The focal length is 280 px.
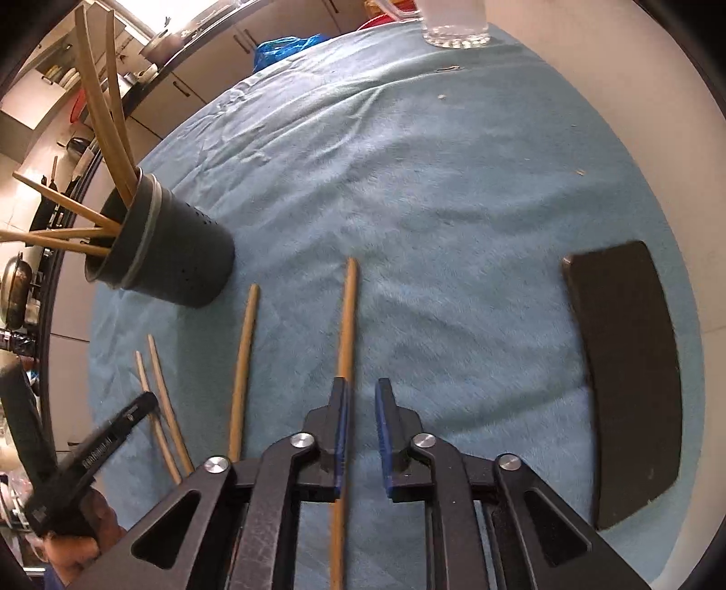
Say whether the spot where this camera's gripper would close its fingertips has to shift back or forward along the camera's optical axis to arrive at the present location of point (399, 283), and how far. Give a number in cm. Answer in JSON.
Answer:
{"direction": "forward", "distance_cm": 2.4}

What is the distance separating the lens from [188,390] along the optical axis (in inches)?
7.55

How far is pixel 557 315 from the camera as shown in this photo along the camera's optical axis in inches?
4.76

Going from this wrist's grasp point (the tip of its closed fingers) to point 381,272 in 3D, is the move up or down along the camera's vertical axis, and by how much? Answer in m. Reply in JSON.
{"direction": "up", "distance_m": 0.060}

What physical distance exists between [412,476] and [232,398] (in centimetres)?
15.0

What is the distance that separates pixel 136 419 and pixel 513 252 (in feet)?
1.009

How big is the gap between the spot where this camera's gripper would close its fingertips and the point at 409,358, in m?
0.032

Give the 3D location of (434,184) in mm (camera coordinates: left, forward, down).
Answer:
(-49, 159, -82)

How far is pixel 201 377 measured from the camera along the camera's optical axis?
0.189m

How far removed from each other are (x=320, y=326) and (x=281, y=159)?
0.507ft

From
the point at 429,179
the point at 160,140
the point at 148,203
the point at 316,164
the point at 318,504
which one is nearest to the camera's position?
the point at 148,203

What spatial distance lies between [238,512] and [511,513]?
72 mm

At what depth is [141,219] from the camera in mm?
116

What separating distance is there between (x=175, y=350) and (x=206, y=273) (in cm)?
8.4

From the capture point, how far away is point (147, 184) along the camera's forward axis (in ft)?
0.381

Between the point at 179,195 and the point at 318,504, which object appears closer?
the point at 318,504

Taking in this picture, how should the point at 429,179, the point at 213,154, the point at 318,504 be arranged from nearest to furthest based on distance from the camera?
the point at 318,504 < the point at 429,179 < the point at 213,154

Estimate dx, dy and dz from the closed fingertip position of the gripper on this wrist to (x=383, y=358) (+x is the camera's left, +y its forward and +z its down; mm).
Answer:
(-13, 19, -12)

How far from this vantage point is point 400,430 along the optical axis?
0.085 m

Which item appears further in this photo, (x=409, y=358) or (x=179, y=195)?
(x=179, y=195)

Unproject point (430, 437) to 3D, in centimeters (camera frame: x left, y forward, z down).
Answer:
(-2.3, 7.9, 3.9)

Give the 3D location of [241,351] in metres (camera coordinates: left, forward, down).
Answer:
(0.078, 0.174, 0.025)

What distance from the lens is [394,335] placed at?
149 mm

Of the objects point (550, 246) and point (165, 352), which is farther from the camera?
point (165, 352)

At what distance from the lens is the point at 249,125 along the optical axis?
0.245 metres

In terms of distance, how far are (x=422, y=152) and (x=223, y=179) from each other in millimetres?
192

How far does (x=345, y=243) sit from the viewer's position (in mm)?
170
